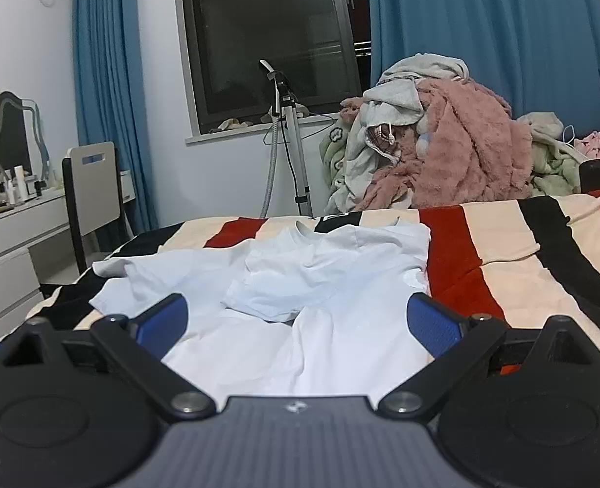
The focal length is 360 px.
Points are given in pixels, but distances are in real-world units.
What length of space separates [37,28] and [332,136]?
5.818 ft

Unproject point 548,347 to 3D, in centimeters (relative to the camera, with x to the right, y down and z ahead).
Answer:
(5.9, 2.6, 7.0)

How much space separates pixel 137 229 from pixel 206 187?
1.532 ft

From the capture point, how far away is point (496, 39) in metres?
1.398

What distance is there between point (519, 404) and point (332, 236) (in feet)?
1.699

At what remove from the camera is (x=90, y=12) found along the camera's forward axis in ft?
5.186

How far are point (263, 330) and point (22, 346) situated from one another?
349 millimetres

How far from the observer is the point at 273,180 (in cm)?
159.7

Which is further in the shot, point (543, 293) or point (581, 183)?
point (581, 183)

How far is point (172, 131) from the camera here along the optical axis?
1884mm

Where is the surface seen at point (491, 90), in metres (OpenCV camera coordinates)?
(0.884, -0.686, 1.397)

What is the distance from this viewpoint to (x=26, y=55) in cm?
133.0

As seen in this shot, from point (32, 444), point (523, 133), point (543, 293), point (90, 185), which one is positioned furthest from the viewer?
point (90, 185)

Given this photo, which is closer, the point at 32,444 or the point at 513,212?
the point at 32,444

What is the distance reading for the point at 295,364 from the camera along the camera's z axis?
0.331 metres

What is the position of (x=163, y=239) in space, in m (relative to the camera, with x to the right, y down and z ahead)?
(-0.286, -0.005, 0.729)

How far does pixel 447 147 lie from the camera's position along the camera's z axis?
1.075 m

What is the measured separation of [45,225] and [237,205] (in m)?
1.016

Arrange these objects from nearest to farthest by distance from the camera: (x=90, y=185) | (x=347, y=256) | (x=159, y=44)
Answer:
1. (x=347, y=256)
2. (x=90, y=185)
3. (x=159, y=44)

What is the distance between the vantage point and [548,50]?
4.357 ft

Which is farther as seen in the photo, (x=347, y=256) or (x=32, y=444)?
(x=347, y=256)

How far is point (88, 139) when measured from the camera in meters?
1.842

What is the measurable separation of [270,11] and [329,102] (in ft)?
2.038
